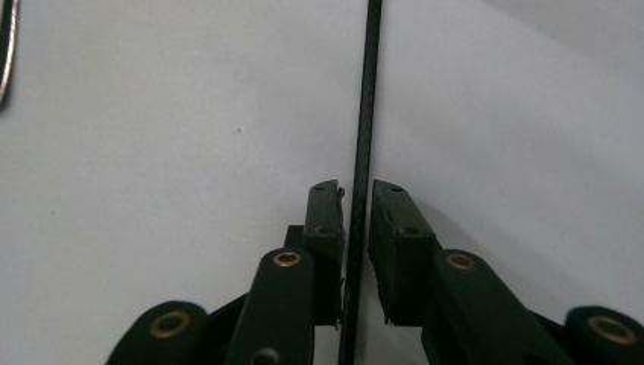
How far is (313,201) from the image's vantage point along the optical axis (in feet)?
0.28

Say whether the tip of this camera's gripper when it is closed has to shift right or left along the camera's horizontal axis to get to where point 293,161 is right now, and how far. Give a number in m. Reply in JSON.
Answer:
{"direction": "left", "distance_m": 0.019}

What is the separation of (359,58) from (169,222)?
0.10 metres

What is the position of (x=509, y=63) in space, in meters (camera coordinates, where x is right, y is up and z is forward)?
(0.074, 0.047, 0.130)

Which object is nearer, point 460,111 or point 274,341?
point 274,341

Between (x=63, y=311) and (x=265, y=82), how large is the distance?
4.33 inches

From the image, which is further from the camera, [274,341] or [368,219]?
[368,219]

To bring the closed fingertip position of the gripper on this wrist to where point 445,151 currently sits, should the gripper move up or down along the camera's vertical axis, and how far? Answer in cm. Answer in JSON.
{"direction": "up", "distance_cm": 1.8}

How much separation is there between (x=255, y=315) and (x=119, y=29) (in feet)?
0.51

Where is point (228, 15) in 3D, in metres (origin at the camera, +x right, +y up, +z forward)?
(-0.041, 0.073, 0.145)

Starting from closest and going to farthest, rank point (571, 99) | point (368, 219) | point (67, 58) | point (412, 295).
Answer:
point (412, 295) → point (368, 219) → point (571, 99) → point (67, 58)

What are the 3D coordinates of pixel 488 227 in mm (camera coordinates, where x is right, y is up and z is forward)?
(56, -15, 112)

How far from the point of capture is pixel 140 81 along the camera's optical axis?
13.8 cm

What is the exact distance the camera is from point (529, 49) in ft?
0.43

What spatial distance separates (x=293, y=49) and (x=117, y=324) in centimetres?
12.1

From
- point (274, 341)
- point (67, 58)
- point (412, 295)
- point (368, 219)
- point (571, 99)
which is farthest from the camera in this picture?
point (67, 58)

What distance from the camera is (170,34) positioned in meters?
0.14

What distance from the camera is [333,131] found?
0.411ft

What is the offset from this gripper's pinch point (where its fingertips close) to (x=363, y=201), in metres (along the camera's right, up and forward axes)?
(0.006, 0.000, 0.002)

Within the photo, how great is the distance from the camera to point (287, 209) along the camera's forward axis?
0.12m

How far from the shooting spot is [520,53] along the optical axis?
0.13m

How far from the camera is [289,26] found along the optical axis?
140 mm

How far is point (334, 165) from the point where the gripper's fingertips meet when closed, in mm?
16

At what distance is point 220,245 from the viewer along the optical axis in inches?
4.58

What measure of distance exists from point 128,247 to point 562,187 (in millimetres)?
156

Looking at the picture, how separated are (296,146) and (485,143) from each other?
69 mm

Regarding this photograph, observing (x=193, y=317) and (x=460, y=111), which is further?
(x=460, y=111)
